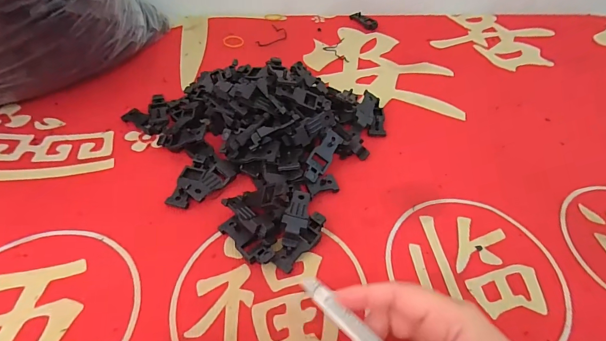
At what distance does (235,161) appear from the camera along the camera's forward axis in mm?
318

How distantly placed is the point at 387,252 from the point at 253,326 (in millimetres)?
121

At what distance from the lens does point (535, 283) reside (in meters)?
0.271

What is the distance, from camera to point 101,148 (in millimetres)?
347

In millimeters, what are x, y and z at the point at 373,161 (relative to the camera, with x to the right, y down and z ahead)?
(73, -9, 353)

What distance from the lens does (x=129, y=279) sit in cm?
25.9

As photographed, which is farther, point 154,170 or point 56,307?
point 154,170

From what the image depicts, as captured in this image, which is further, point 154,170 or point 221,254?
point 154,170

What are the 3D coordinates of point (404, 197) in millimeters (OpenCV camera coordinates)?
(96, 26, 323)

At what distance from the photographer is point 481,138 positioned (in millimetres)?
392

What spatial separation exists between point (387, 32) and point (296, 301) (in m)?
0.459

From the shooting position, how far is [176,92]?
404 mm

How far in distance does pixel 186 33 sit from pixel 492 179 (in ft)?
1.507

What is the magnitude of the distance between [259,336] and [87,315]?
121 mm

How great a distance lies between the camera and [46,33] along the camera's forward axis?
1.068 feet

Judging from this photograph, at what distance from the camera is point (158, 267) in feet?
0.872

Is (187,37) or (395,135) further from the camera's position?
(187,37)

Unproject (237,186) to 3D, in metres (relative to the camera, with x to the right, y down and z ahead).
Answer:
(-0.062, 0.015, 0.323)

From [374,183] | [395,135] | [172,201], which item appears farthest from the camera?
[395,135]

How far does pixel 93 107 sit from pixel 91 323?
250 mm

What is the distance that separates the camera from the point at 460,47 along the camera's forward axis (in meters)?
0.529

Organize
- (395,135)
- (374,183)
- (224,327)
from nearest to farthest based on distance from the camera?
1. (224,327)
2. (374,183)
3. (395,135)

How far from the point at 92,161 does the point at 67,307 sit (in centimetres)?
14.6
